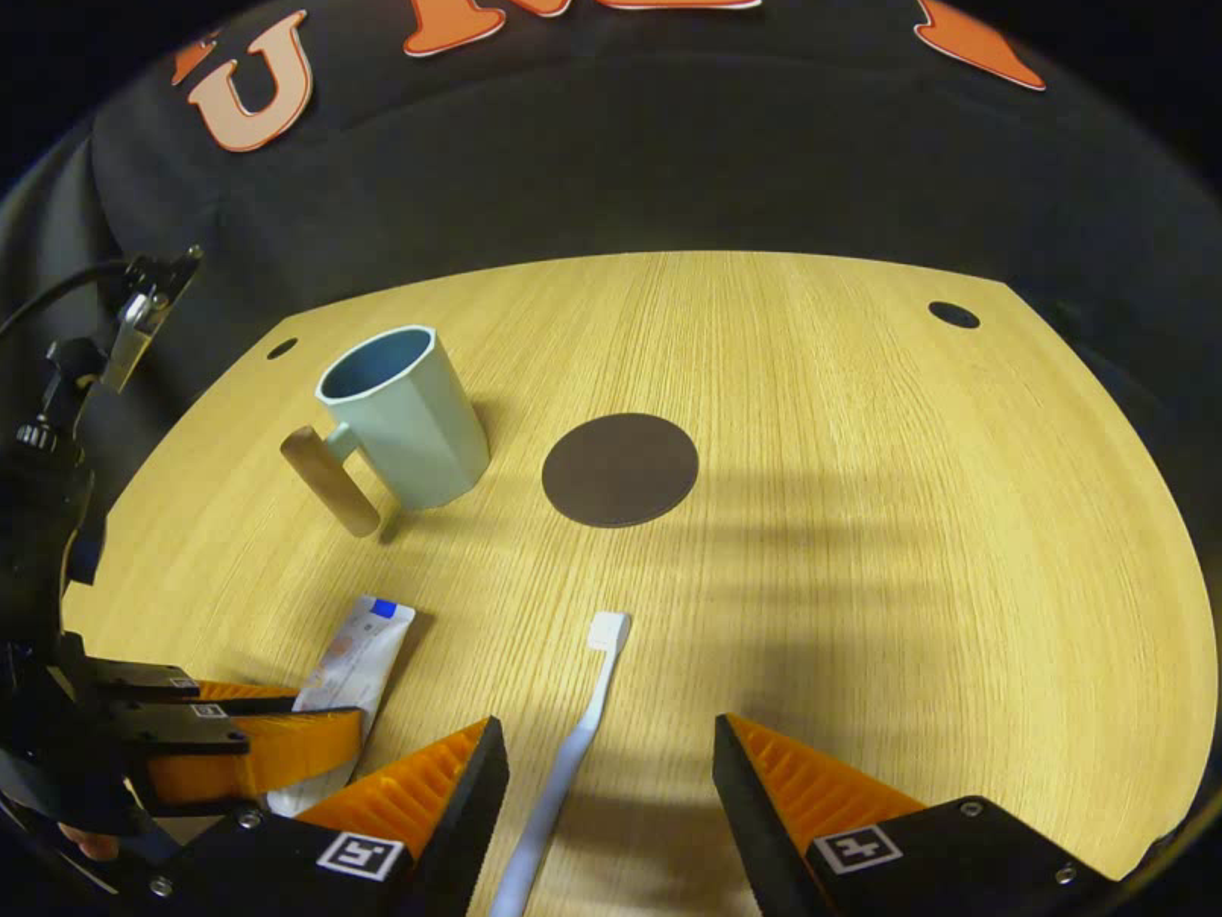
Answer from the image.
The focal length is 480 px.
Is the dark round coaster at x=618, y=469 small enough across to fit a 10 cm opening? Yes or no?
yes
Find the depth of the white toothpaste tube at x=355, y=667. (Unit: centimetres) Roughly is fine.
about 18 cm
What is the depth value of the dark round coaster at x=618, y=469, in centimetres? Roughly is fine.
about 24 cm
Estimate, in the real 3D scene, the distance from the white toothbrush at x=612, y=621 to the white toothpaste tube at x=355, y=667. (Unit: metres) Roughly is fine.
about 0.11 m
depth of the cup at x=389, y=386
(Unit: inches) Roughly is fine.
about 7 in
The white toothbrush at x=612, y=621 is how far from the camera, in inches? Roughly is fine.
about 7 in
